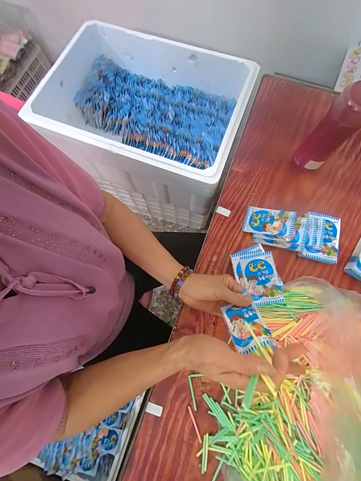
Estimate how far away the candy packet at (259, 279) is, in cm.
42.2
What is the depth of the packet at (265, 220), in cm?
45.6
